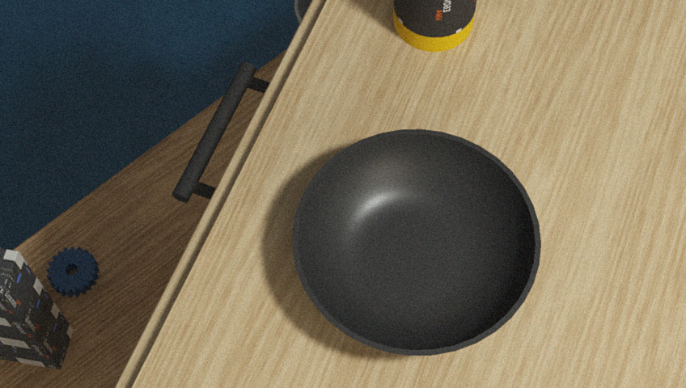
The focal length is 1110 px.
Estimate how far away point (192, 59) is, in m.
1.92
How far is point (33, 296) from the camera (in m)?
0.86
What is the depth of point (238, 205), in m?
0.62
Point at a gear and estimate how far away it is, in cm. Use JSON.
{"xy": [69, 263], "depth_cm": 99.0}
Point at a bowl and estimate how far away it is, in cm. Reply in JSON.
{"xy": [416, 242], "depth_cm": 60.3}
